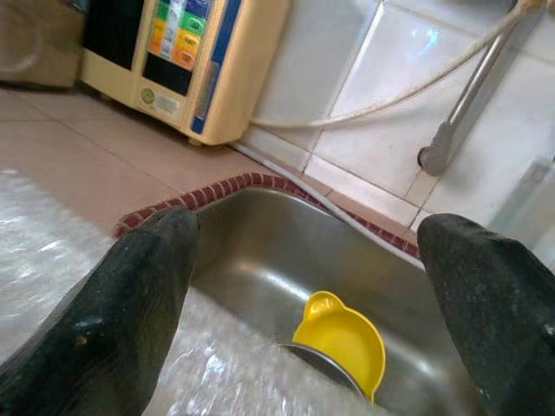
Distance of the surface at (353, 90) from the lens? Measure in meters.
0.523
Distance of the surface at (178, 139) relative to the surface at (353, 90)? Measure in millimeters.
271
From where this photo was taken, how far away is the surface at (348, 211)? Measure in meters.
0.496
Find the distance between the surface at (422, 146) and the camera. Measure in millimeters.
506
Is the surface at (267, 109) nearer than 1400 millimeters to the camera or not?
yes
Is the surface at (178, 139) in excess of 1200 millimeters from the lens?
no
